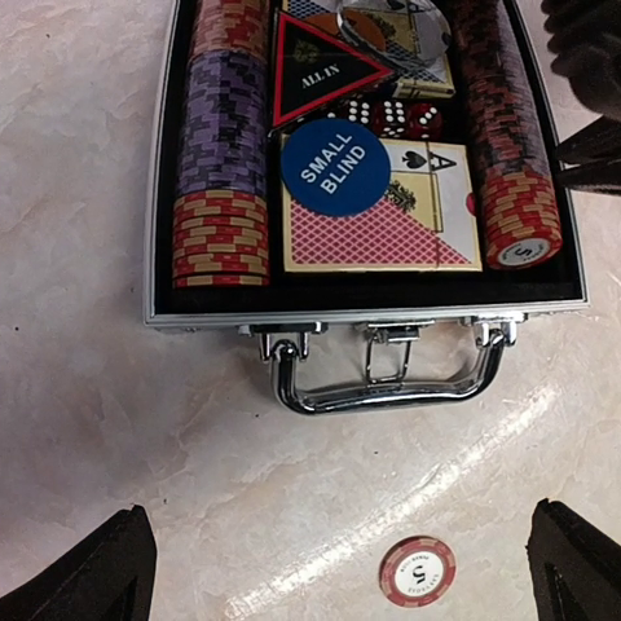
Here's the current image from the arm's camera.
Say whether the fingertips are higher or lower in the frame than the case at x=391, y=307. Lower.
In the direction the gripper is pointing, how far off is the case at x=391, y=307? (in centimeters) 10.5 cm.
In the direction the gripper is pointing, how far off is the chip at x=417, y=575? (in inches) 2.4 in.
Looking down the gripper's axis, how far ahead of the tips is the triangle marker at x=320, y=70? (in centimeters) 15.5 cm.
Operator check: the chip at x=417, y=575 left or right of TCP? Right.
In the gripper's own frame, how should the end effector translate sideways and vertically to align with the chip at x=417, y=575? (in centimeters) 4.1 cm right, 12.0 cm down.
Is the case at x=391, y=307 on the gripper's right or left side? Right.
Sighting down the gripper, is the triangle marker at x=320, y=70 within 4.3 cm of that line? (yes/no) No.
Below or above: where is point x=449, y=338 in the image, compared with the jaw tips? Above.
